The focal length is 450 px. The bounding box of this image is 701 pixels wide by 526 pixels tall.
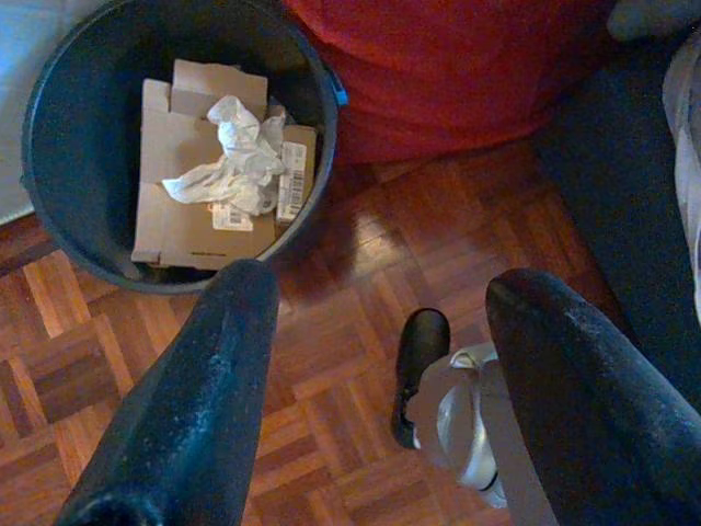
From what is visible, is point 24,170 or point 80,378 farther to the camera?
point 80,378

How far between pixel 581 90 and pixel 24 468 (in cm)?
94.1

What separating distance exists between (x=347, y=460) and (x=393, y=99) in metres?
0.50

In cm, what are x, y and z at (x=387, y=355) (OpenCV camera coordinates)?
(5.6, 13.8, 65.0)

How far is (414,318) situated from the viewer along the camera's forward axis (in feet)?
2.10

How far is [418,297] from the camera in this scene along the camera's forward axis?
654 mm

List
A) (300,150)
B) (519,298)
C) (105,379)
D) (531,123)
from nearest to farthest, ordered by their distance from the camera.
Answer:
1. (519,298)
2. (300,150)
3. (531,123)
4. (105,379)

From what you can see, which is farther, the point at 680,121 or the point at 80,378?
the point at 80,378

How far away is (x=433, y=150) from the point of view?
61.3 centimetres

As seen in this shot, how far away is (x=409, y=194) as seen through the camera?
2.190 ft

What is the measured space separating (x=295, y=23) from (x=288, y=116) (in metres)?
0.14

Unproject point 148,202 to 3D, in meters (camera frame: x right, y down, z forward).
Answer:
(-0.237, -0.070, 0.522)

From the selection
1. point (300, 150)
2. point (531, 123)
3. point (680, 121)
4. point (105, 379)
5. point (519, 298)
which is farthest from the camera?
point (105, 379)

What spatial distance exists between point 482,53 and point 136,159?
42.3 cm

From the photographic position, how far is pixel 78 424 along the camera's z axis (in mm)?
683

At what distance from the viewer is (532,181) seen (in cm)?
65.3

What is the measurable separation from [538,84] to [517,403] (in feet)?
1.76

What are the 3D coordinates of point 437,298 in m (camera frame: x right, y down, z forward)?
(0.131, 0.055, 0.651)

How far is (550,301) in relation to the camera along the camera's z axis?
0.262 ft

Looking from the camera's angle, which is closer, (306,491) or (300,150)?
(300,150)

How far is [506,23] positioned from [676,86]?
0.540 feet

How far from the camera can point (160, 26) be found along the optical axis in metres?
0.46

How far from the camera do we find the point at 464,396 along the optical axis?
0.29m
